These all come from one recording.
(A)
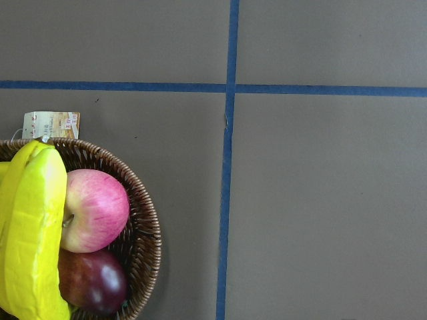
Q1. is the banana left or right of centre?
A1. left

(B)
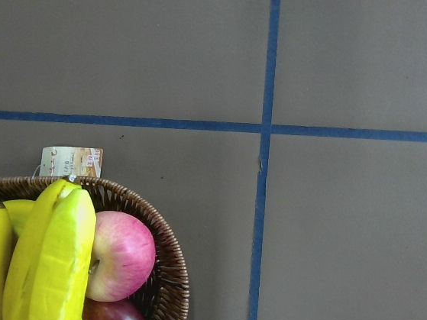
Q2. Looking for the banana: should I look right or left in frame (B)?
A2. left

